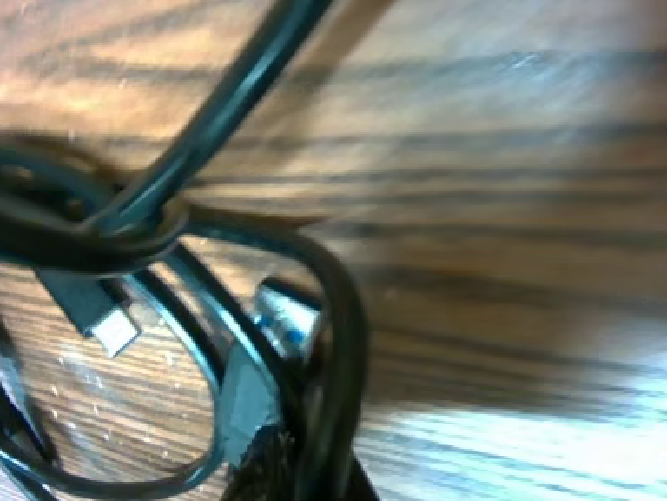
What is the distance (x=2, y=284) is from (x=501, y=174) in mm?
128

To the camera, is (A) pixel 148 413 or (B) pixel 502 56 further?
(A) pixel 148 413

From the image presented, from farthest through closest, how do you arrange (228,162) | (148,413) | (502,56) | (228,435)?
(148,413)
(228,435)
(228,162)
(502,56)

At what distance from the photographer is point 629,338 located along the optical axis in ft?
0.256

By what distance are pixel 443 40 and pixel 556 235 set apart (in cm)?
3.0

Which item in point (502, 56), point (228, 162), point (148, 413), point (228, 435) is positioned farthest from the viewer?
point (148, 413)

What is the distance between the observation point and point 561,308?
8.0 cm

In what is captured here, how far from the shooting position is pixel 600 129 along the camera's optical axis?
0.069 m

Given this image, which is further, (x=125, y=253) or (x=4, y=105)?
(x=4, y=105)

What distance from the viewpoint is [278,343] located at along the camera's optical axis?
0.106 metres

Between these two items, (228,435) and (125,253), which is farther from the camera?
(228,435)

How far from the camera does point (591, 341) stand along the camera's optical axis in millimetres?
81

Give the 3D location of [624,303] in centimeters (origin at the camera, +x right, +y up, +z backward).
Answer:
(3.9, -0.7, -7.6)

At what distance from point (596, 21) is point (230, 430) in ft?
0.317

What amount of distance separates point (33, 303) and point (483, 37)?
12.4 cm

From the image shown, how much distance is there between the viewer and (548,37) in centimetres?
6.7

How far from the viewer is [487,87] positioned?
7.2 centimetres

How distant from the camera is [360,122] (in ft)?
0.267

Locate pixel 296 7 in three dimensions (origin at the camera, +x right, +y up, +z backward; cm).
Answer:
(-0.5, 3.3, -7.6)

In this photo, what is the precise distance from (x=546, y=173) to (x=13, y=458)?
169 millimetres

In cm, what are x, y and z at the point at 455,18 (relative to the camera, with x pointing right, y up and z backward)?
(1.5, 2.9, -7.0)

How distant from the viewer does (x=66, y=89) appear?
0.338ft

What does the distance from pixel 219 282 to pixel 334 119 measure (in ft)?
0.136
